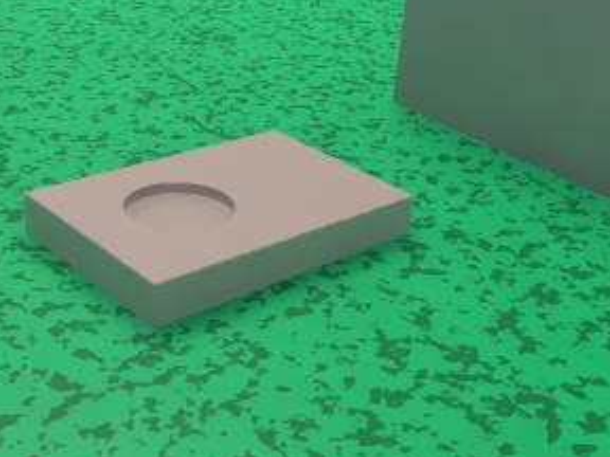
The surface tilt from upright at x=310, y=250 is 0°.
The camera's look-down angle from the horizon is 26°.
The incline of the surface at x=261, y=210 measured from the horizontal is 0°.
